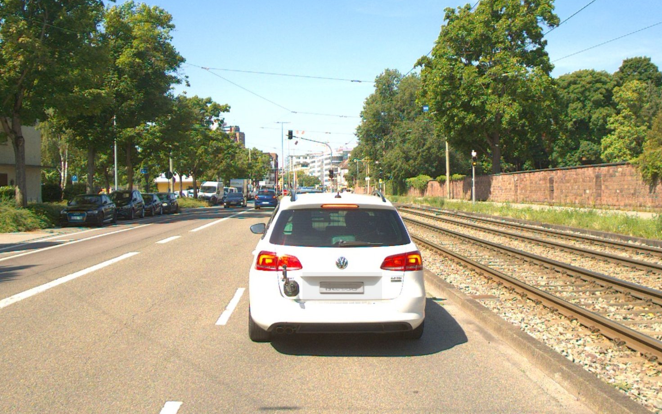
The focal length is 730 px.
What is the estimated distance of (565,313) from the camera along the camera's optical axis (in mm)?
8894

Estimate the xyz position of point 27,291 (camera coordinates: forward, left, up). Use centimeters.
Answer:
(1082, 447, -118)

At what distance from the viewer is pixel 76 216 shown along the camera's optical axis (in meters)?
33.5

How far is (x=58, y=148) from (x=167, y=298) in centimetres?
5380

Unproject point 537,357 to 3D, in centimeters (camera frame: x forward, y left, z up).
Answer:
(651, -186, -128)

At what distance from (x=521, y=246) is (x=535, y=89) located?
1547 inches

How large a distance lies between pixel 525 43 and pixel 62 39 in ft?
122

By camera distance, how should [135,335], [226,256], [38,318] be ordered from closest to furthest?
[135,335] < [38,318] < [226,256]

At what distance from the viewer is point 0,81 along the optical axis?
1178 inches

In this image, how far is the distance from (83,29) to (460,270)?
29.2m

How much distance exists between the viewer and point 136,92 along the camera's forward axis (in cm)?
4388

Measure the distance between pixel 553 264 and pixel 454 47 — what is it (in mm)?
43860

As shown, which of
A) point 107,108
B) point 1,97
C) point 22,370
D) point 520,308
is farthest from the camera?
point 107,108

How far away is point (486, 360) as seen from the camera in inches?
255

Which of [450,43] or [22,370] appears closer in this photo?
[22,370]

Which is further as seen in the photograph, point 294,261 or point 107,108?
point 107,108

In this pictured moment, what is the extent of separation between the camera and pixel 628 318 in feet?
27.7

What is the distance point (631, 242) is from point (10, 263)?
46.8ft

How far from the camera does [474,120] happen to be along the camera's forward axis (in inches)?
2146

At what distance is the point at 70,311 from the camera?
29.8 feet

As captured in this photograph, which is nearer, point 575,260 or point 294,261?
point 294,261

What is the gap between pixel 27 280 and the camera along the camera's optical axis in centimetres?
1241

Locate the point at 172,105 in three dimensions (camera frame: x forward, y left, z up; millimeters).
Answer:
(52489, 11413, 6997)
